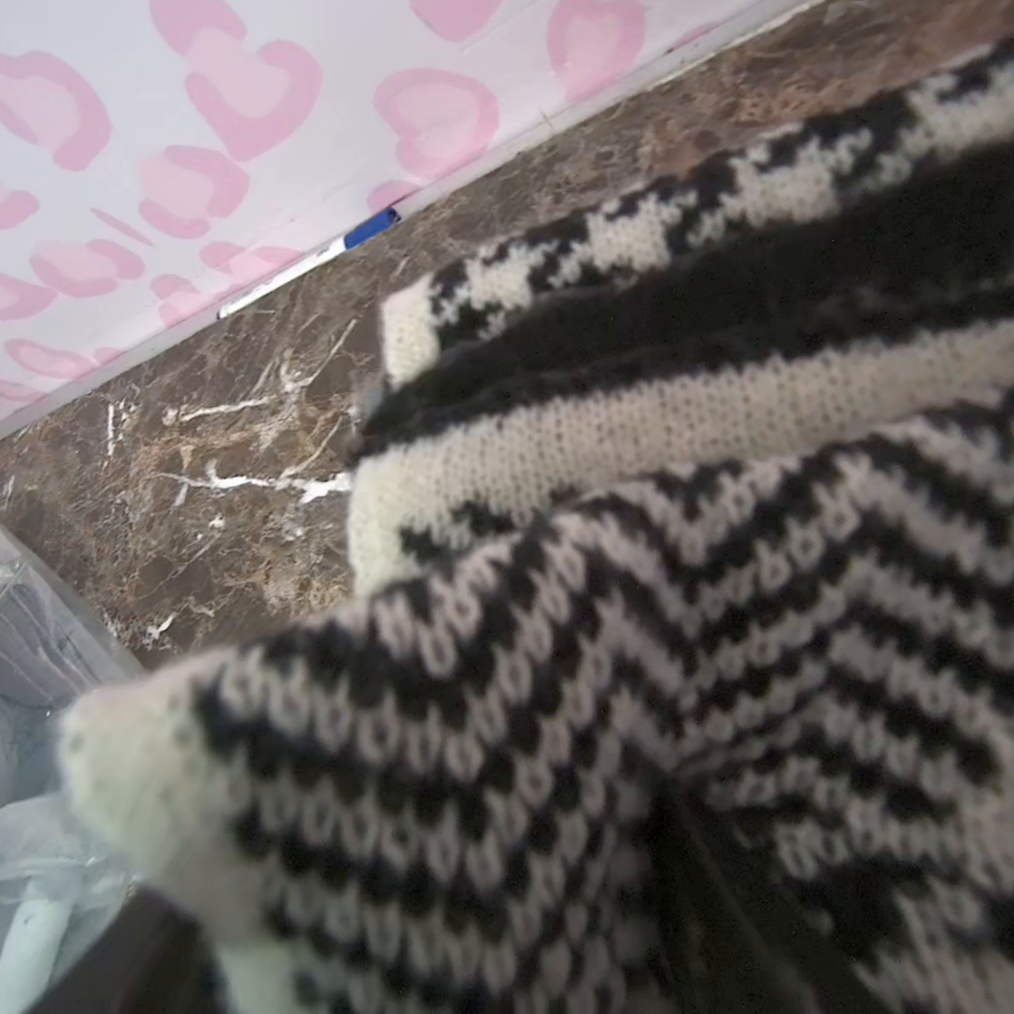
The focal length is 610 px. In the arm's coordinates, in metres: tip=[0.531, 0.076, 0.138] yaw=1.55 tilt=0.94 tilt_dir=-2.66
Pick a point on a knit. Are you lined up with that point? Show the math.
Knit: pixel (840, 512)
Going straight down, the gripper lands at: (666, 759)
Offset right in the image ≈ 0.058 m
Offset up in the image ≈ 0.039 m
Image right, in the arm's axes = (cos(yaw), sin(yaw)) = (cos(1.55), sin(1.55)) = (0.021, 1.000)
Image up, in the arm's axes = (-sin(yaw), cos(yaw)) = (-1.000, 0.021)
Move = offset right × image right + offset up × image up = 0.058 × (0.021, 1.000) + 0.039 × (-1.000, 0.021) = (-0.038, 0.059) m
New position = tip + move = (0.531, 0.076) + (-0.038, 0.059) = (0.493, 0.135) m
Distance to move = √((-0.038)² + 0.059²) = 0.070 m
Lined up (within 0.02 m)? 0.070 ≥ 0.02, so no
